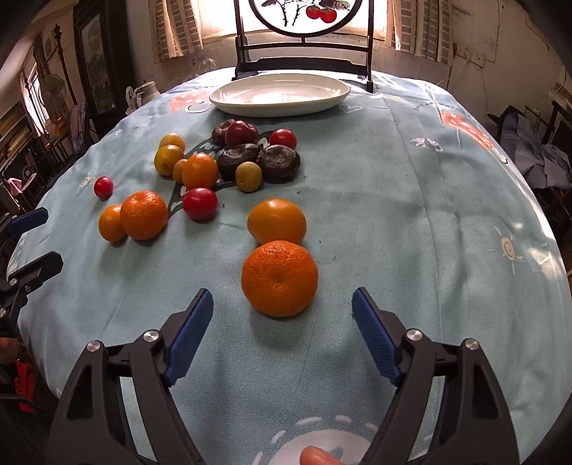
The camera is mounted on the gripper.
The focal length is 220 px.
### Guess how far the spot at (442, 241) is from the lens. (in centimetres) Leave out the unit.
14.6

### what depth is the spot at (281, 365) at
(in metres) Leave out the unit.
0.108

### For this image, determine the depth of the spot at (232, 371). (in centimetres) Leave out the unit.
10.6

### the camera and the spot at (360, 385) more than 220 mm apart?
no

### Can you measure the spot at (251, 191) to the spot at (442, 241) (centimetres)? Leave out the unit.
17.6

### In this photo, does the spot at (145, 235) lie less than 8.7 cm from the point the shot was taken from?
no

